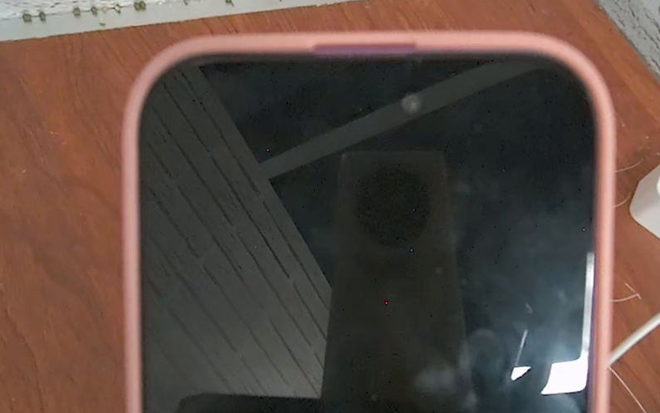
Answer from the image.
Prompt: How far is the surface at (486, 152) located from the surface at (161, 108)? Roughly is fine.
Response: Roughly 2 inches in a straight line.

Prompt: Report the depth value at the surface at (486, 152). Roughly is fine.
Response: It's 3 inches away.

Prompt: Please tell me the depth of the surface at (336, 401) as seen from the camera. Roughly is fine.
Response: About 3 inches from the camera.

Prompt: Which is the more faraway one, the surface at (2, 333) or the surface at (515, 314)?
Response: Probably the surface at (2, 333).

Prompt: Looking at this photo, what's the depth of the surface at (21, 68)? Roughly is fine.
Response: 14 inches, roughly.

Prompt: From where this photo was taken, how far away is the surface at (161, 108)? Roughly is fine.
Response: Close to 3 inches.

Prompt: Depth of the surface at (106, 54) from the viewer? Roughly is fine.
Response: I'd say 15 inches.

